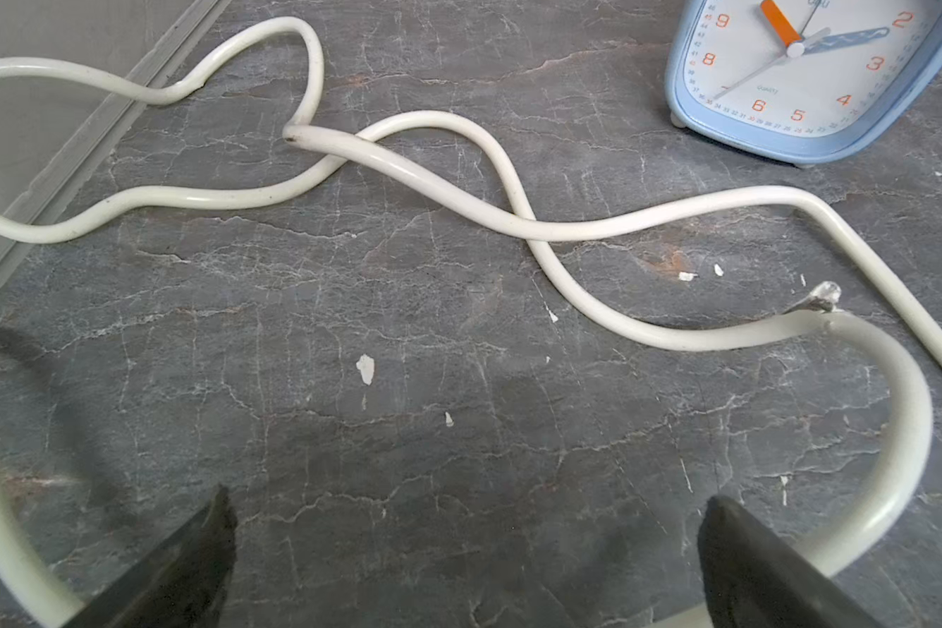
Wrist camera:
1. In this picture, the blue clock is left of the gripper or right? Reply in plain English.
Right, that's it.
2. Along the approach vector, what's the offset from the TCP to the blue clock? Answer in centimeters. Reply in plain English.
Approximately 14.6 cm.
